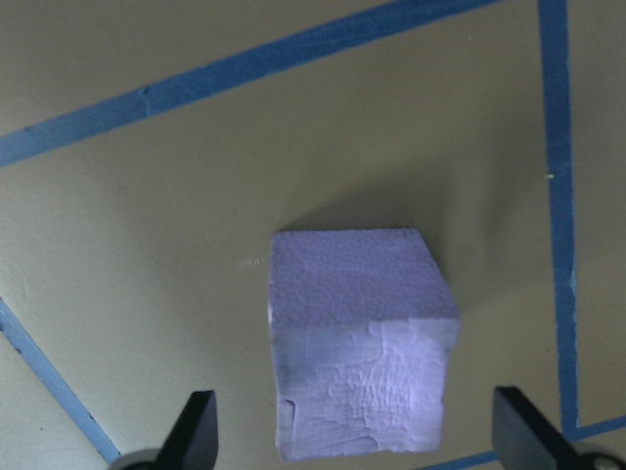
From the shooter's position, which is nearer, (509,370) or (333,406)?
(333,406)

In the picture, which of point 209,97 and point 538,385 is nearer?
point 209,97

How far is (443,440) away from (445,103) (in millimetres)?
186

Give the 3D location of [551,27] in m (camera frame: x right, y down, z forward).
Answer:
(0.081, -0.072, 0.158)

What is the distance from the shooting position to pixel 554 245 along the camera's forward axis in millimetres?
198

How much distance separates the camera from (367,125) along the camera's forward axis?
6.65 inches

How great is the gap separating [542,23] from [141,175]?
155 millimetres

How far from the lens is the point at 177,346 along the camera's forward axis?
210mm

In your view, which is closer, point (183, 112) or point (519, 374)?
point (183, 112)

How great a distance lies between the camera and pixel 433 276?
0.512ft

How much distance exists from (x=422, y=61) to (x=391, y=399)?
0.383ft

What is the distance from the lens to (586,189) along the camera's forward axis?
0.613 ft

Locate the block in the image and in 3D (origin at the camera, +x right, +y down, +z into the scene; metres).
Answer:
(359, 343), at (0.013, 0.034, 0.138)

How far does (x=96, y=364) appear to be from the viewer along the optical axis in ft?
0.695

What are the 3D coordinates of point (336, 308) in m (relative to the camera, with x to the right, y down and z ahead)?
(0.006, 0.024, 0.141)

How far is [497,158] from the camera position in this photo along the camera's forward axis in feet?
0.585

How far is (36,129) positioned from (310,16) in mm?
105

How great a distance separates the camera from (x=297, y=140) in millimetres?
170
